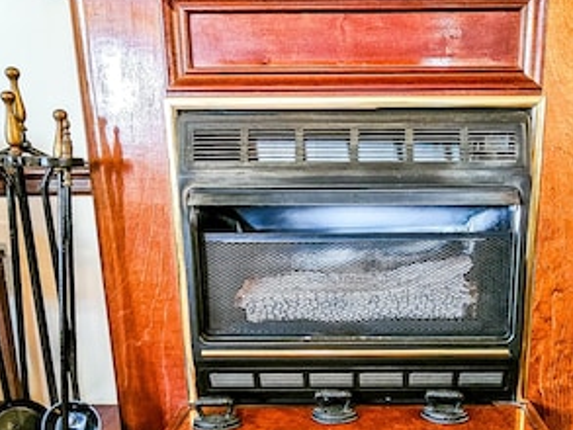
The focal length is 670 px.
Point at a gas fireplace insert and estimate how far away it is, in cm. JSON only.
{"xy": [356, 253], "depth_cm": 116.2}
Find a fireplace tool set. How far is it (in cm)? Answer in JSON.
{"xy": [22, 425], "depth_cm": 113.7}
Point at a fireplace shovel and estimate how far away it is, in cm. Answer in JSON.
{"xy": [8, 413], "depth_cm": 113.6}
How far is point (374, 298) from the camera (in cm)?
117.4
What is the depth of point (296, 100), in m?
1.085
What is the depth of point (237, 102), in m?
1.087
